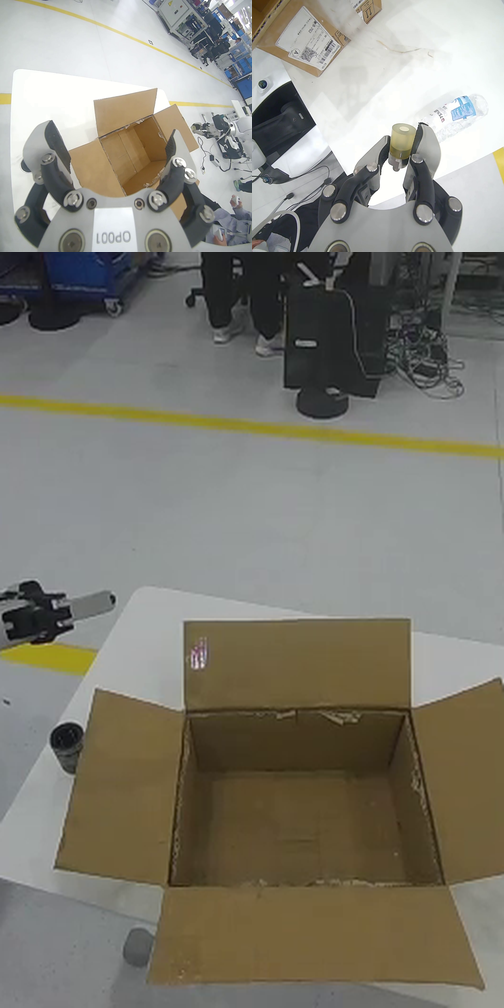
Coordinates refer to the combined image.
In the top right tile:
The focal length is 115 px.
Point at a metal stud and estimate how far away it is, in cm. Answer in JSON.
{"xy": [399, 143], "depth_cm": 10.6}
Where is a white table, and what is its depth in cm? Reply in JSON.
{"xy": [399, 59], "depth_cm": 29.0}
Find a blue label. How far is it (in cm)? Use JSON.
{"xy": [456, 117], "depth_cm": 24.6}
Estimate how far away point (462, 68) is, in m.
0.278
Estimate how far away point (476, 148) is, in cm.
30.1
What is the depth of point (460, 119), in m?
0.248
